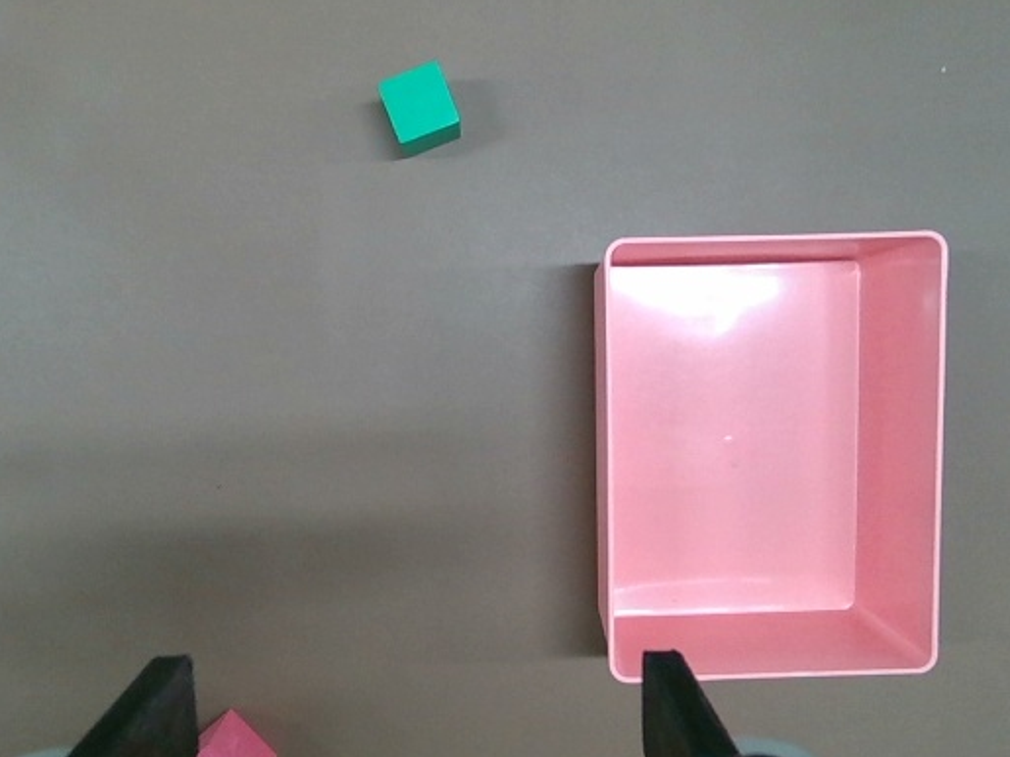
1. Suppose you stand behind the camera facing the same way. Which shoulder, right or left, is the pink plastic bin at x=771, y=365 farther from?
left
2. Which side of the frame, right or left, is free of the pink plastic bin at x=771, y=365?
left
